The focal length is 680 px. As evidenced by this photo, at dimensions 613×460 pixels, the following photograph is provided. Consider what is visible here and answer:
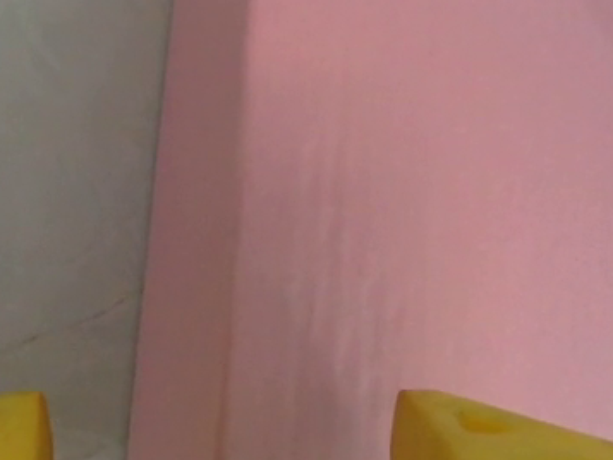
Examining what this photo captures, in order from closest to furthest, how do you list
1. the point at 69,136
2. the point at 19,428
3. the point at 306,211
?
the point at 19,428 → the point at 306,211 → the point at 69,136

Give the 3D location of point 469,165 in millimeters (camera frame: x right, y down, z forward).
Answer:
(27, -11, 118)

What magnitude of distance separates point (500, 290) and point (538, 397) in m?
0.021

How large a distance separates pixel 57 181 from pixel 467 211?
0.073 m

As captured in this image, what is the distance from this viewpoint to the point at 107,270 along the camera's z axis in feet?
0.411

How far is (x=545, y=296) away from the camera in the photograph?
0.128m

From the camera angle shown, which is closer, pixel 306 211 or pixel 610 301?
pixel 306 211

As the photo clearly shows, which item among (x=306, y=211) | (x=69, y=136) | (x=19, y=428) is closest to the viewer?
(x=19, y=428)

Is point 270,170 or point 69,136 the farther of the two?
point 69,136

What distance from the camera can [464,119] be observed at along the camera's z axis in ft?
0.385

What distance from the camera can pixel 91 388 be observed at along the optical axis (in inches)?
4.87

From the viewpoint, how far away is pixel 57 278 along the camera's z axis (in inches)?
4.73

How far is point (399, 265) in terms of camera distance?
0.359 feet

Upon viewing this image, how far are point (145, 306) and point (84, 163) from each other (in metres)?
0.029

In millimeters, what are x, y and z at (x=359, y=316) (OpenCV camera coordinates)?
(8, 13, 105)

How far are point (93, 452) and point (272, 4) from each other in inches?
3.39

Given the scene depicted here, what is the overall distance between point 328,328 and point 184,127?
4.4cm

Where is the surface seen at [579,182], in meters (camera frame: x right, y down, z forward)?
(0.051, -0.009, 0.134)

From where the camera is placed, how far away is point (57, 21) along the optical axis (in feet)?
0.393

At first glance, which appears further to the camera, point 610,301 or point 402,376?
point 610,301

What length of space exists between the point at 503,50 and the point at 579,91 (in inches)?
0.82

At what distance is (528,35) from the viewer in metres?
0.127

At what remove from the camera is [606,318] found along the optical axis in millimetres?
137
